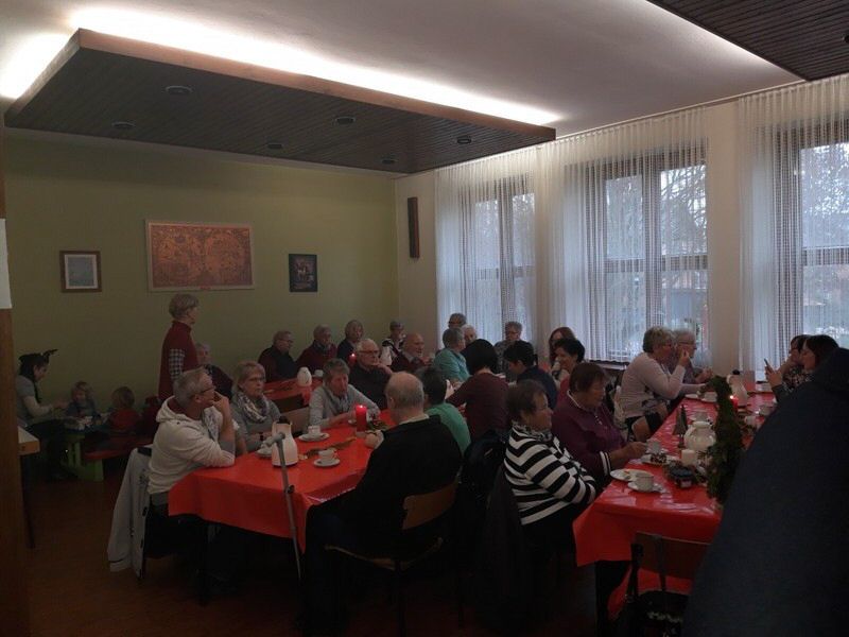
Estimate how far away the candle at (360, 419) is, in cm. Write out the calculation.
Endpoints: (360, 404), (361, 431)
True span ≈ 18.2 cm
Span in pixels = √((361 - 360)² + (431 - 404)²) = 27 px
Focal length ≈ 620 px
Depth = focal length · true span / span in pixels = 620 · 18.2 / 27 = 417.9 cm
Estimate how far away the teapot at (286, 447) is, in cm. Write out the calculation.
Endpoints: (278, 422), (280, 467)
True span ≈ 23.7 cm
Span in pixels = √((280 - 278)² + (467 - 422)²) = 45 px
Depth = focal length · true span / span in pixels = 620 · 23.7 / 45 = 326.5 cm
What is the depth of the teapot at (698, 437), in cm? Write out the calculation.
Endpoints: (698, 420), (698, 453)
True span ≈ 16.8 cm
Span in pixels = 453 - 420 = 33 px
Depth = focal length · true span / span in pixels = 620 · 16.8 / 33 = 315.6 cm
